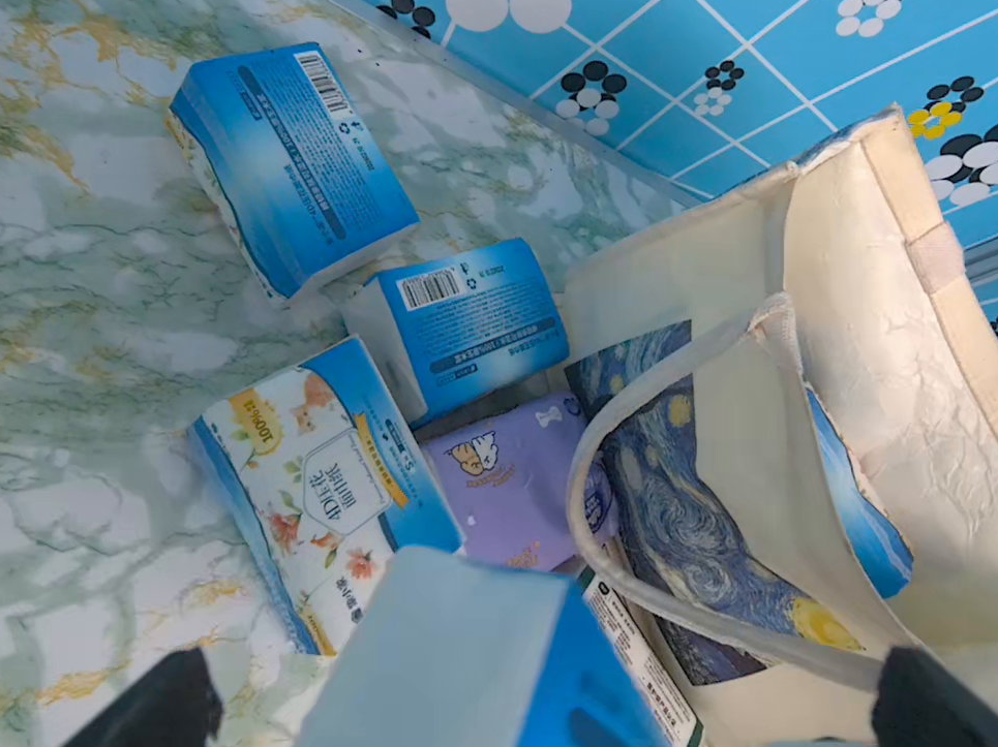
Which word, left or right, makes 'the blue pack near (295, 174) is not to the ___ of the gripper' false from the camera's view?
Options: right | left
left
Would nudging the cream loop handle rightward in the camera's view give it more room from the blue pack?
Options: yes | no
yes
Scanning the gripper right-to-left across the camera view, does it line up with the cream loop handle before or after crossing where it is now?
Options: after | before
before
